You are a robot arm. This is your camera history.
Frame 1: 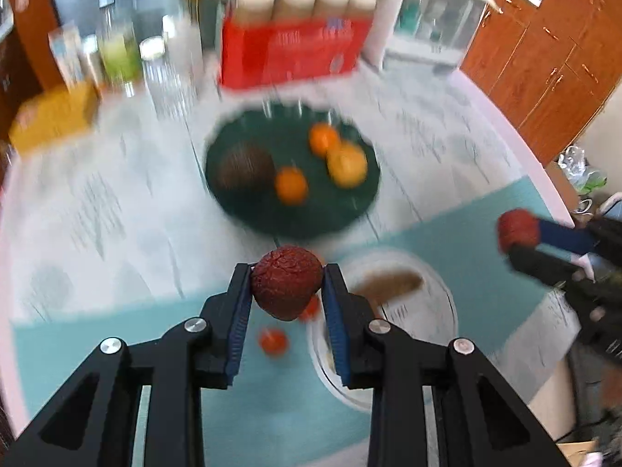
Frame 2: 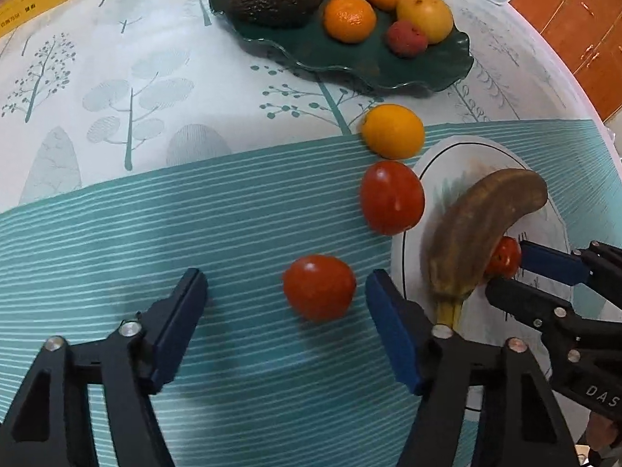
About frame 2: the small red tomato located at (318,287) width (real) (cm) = 3.0
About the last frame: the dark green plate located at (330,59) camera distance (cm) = 17.3
